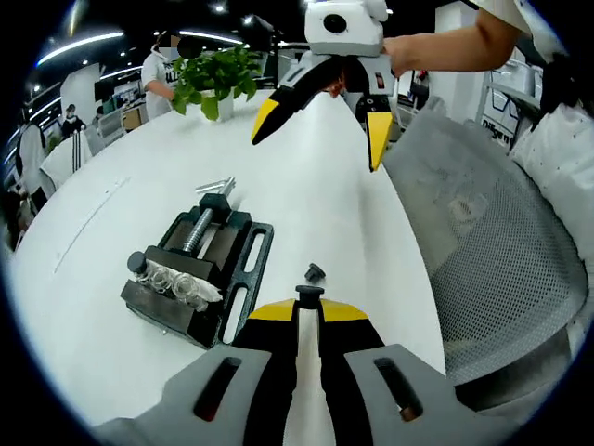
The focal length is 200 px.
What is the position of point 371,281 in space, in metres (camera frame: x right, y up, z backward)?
(0.071, -0.068, -0.190)

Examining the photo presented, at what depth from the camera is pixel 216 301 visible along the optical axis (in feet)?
0.455

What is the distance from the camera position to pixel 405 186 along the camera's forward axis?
327 mm

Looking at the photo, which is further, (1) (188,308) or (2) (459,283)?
(2) (459,283)

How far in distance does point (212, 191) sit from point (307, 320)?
227 millimetres

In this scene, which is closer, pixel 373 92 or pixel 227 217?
pixel 373 92

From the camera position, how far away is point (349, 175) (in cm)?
35.3

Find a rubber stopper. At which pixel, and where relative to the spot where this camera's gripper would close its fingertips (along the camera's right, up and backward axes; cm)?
(308, 293), offset (-0.1, 0.9, -0.5)

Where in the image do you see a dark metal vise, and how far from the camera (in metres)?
(200, 269), 0.137 metres

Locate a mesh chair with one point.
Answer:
(483, 252)

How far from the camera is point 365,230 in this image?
246mm

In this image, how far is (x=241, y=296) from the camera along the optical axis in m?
0.168

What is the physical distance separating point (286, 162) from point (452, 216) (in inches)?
12.14

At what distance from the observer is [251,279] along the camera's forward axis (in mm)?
177

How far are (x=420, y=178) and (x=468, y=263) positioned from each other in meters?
0.175

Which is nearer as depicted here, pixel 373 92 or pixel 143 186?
pixel 373 92

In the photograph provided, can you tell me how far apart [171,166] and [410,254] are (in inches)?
18.88

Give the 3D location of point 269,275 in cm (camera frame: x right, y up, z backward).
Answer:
(-3.5, -6.0, -19.0)

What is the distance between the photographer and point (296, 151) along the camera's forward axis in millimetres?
417

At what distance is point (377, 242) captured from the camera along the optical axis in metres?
0.232
